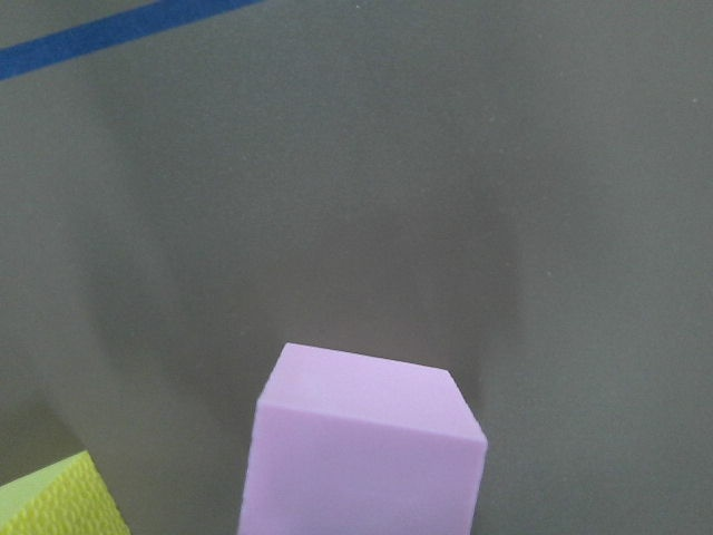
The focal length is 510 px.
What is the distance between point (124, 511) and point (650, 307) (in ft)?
0.73

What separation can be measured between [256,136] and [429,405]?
113 millimetres

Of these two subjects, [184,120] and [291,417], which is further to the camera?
[184,120]

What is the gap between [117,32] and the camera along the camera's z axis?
0.18 meters

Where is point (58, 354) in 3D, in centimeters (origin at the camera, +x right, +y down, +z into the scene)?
(-11.5, 3.4, 19.7)

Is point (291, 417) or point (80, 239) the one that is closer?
point (291, 417)

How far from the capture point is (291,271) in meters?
0.20

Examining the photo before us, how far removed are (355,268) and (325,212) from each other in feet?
0.08

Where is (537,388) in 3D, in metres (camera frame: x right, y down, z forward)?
(0.071, 0.048, 0.201)

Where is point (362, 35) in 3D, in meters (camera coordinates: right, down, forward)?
(0.002, -0.083, 0.186)

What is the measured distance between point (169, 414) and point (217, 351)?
0.03m

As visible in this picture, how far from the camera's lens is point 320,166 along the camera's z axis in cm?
19.1

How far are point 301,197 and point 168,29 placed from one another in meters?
0.08

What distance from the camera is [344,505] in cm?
12.8

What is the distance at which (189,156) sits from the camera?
0.623ft

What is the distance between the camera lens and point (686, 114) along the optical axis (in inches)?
7.48

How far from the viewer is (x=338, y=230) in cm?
19.3

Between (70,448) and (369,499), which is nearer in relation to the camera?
(369,499)

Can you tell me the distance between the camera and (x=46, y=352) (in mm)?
197

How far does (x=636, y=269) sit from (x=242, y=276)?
0.15m

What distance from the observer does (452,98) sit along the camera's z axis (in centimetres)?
18.9
